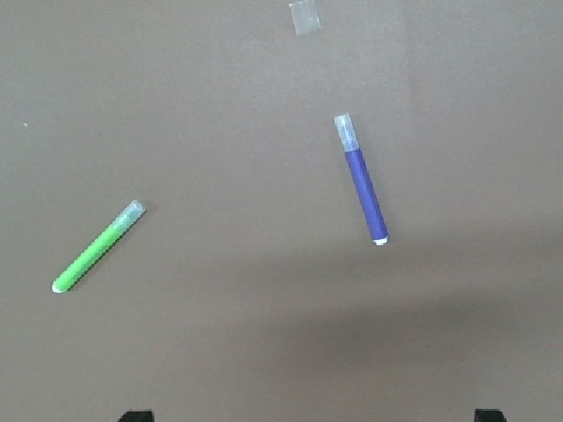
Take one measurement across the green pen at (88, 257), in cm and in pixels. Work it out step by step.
Real size: about 13.4 cm
Edge pixels: (54, 292), (141, 204)
Apparent size = sqrt((141 - 54)^2 + (292 - 204)^2) = 124 px
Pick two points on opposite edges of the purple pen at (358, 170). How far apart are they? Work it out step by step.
Real size: about 13.2 cm
Edge pixels: (341, 115), (382, 244)
Apparent size = sqrt((382 - 341)^2 + (244 - 115)^2) = 135 px
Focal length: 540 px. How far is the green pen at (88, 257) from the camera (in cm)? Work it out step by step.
Depth = focal length * real size / apparent size = 540 * 13.4 / 124 = 58.4 cm
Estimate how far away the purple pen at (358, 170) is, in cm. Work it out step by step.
Depth = focal length * real size / apparent size = 540 * 13.2 / 135 = 52.8 cm
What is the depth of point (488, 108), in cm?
51.9
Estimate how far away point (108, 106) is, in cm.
53.7
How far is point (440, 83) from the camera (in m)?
0.52
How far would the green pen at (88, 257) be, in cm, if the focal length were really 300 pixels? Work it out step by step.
Depth = focal length * real size / apparent size = 300 * 13.4 / 124 = 32.4 cm
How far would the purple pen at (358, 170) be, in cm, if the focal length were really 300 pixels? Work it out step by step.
Depth = focal length * real size / apparent size = 300 * 13.2 / 135 = 29.3 cm
